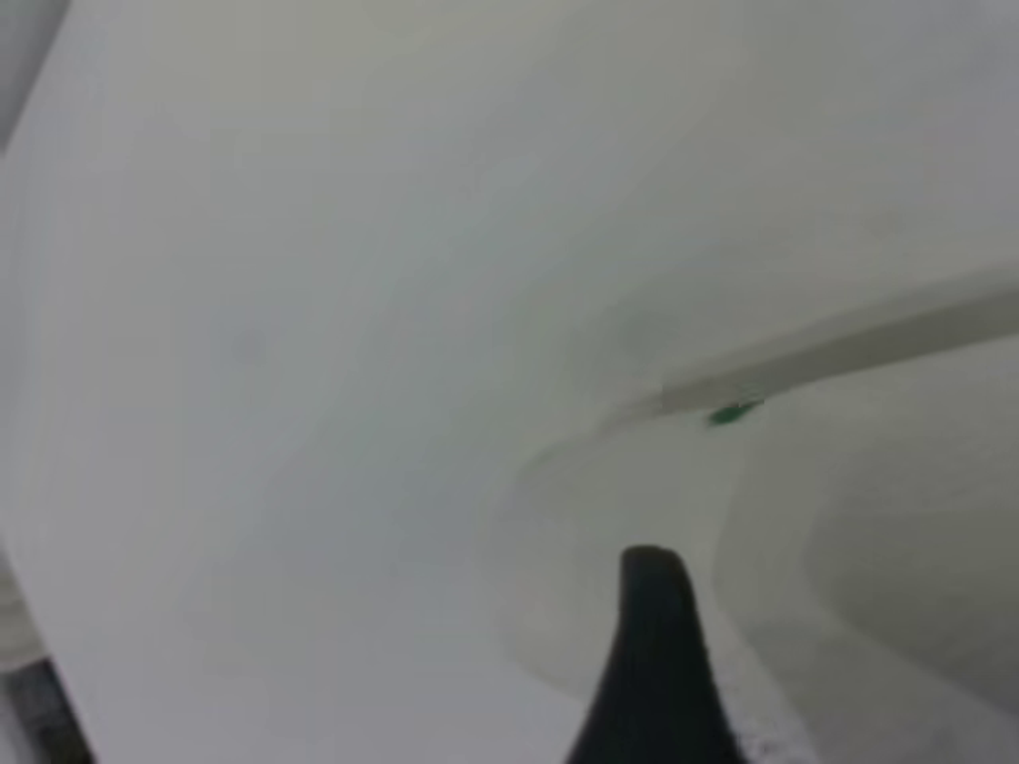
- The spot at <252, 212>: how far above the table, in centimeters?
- 0.0 centimetres
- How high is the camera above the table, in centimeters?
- 19.7 centimetres
